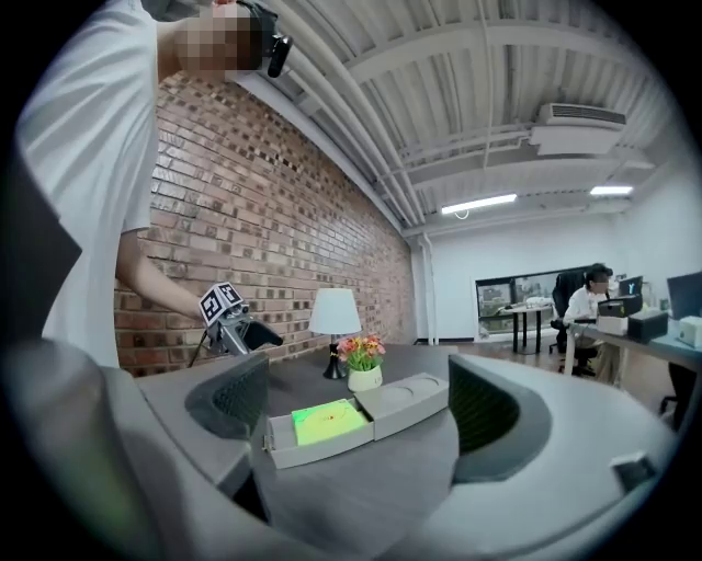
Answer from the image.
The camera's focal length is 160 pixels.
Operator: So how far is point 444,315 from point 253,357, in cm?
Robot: 392
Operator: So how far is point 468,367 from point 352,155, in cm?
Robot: 246
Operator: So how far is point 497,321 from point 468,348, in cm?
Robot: 106
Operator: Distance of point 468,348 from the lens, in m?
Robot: 2.58
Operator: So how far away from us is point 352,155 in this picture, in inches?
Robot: 73
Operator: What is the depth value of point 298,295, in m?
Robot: 0.94
